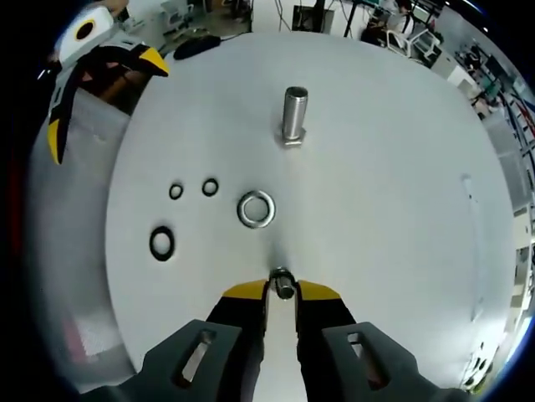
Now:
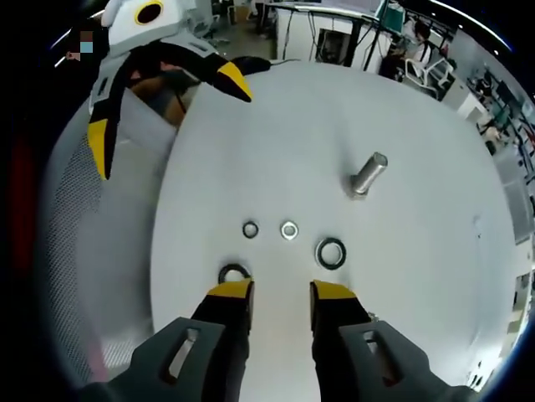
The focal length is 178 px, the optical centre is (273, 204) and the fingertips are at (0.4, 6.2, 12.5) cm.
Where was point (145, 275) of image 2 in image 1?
[102, 254]
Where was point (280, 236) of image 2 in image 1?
[202, 195]
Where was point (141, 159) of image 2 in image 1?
[99, 147]
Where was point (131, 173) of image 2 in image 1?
[90, 161]
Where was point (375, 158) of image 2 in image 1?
[290, 92]
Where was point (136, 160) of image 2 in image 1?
[94, 148]
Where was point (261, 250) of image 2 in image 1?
[185, 211]
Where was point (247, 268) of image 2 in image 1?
[172, 231]
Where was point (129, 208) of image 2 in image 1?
[89, 191]
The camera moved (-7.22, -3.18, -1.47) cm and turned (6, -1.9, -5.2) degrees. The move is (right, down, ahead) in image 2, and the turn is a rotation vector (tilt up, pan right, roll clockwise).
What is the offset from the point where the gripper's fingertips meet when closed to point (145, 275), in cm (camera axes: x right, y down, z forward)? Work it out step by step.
In image 1: (102, 254)
Lens distortion: too large to triangulate
Depth: about 17.2 cm
Right of the camera: about -16.6 cm
Down from the camera: about 9.2 cm
Offset = (right, down, depth) - fingertips = (-16.6, 9.2, 17.2) - (0.4, 6.2, 12.5) = (-17.0, 3.0, 4.7) cm
Between the fingers? no
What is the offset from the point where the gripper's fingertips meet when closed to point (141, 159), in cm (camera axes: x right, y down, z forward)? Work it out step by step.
In image 1: (99, 147)
Lens distortion: too large to triangulate
Depth: about 19.4 cm
Right of the camera: about -18.7 cm
Down from the camera: about -6.4 cm
Offset = (right, down, depth) - fingertips = (-18.7, -6.4, 19.4) - (0.4, 6.2, 12.5) = (-19.1, -12.6, 6.9) cm
Between the fingers? no
